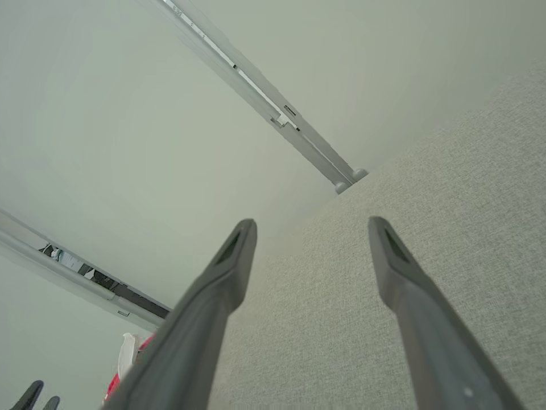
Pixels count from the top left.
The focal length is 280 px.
Compared with point column 311, row 233, is point column 242, row 153 closer to the camera? True or false? False.
Give an estimate of the distance between point column 544, row 180 and point column 311, row 233. Round it. 31 centimeters.
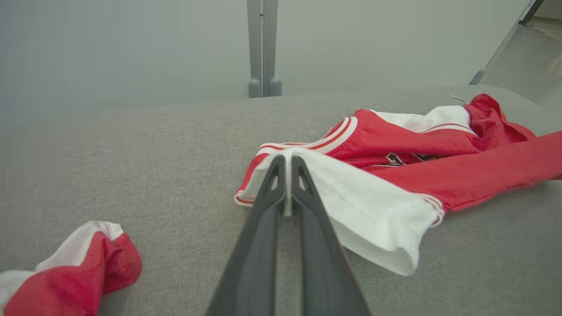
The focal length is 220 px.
Compared with point column 326, row 41, is point column 135, row 298 closer to the camera? True or false? True.
Give an estimate of the distance between point column 326, row 41 and point column 348, row 34. Round it. 7 centimeters.
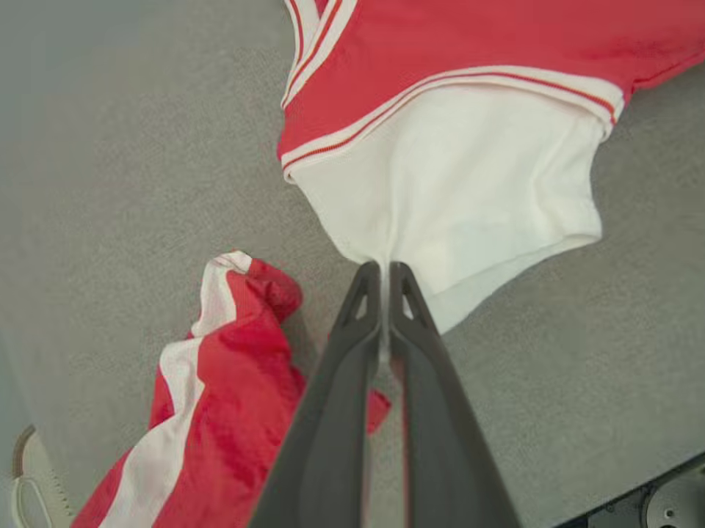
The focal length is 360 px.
Compared with point column 145, row 420, is point column 704, row 472 closer to the camera? True or false? True.
Give an estimate of the distance between point column 98, row 398 and point column 277, row 105. Round it. 27 centimeters.
